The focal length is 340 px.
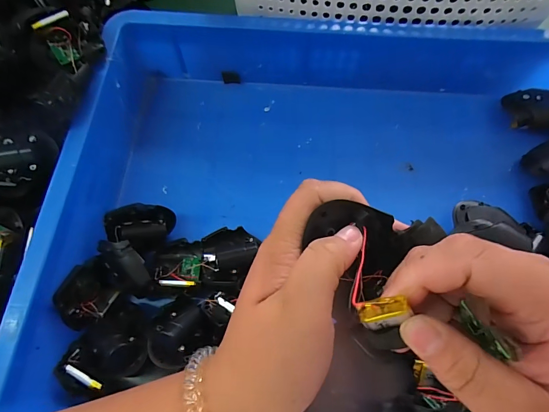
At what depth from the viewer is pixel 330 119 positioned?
1.268 ft

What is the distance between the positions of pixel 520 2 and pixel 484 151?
14.0cm

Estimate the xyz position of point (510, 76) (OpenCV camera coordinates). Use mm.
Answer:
(251, -137, 364)

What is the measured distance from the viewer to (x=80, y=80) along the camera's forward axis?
292mm

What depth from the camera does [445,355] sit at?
5.00 inches

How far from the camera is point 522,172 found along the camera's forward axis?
0.35 metres

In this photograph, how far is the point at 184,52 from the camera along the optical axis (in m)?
0.38

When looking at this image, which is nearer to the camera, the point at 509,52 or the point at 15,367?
the point at 15,367

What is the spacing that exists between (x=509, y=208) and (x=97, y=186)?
1.298 ft

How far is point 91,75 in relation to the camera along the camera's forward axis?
308 mm

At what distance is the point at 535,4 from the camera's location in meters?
0.32

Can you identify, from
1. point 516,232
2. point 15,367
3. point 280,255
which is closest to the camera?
point 280,255

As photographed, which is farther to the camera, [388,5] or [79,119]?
[388,5]

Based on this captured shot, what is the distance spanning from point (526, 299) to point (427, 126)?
0.30m

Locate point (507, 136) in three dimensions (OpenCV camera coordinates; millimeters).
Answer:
(249, -74, 366)

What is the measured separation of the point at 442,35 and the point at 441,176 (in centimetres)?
13.8

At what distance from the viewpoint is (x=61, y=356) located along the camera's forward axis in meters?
0.28

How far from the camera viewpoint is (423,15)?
0.34 metres

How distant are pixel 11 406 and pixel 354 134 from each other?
37.3cm

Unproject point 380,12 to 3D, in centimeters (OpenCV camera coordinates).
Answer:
(10.5, -19.3, 34.2)

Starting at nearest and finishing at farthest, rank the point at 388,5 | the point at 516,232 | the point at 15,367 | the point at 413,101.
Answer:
the point at 15,367, the point at 516,232, the point at 388,5, the point at 413,101

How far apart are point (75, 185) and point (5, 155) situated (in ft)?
0.23

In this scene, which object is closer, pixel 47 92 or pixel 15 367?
pixel 15 367
